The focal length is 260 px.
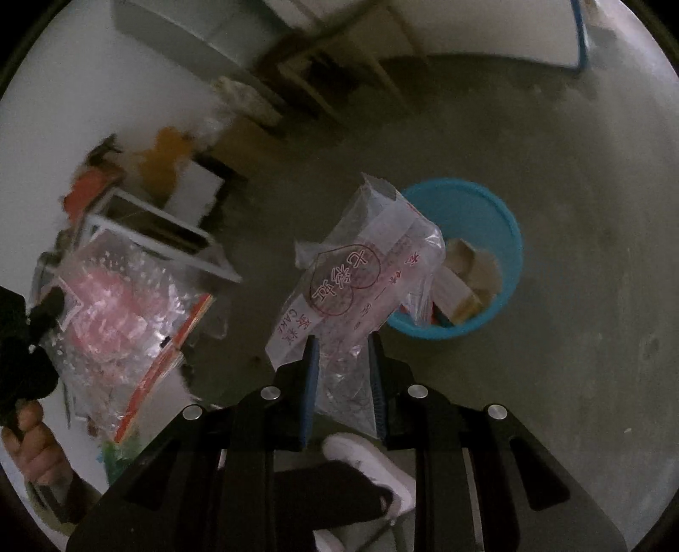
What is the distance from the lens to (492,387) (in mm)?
405

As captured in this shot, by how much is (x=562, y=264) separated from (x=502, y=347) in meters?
0.20

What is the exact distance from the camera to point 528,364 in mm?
376

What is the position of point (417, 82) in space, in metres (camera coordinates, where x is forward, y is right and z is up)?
(0.767, 0.269, 0.759)

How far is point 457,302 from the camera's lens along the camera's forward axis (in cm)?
40.6

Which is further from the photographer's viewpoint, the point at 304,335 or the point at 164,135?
the point at 164,135

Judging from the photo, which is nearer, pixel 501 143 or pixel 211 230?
pixel 501 143

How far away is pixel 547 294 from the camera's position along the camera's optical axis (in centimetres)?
38.7

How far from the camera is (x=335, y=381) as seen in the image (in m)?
0.14

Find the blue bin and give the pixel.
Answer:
[479,255]

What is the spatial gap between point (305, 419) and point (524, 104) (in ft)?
2.85

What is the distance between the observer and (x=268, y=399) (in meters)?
0.07

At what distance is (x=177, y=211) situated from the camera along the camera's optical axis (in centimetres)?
131.6

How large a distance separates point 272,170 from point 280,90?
0.56m

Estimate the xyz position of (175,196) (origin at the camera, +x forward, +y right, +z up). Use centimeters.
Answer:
(127.9, -104.8, 50.8)

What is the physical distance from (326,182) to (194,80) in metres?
1.61

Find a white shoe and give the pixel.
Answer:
(369, 467)

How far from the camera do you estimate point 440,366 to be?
18.88 inches

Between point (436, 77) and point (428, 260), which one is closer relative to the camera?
point (428, 260)
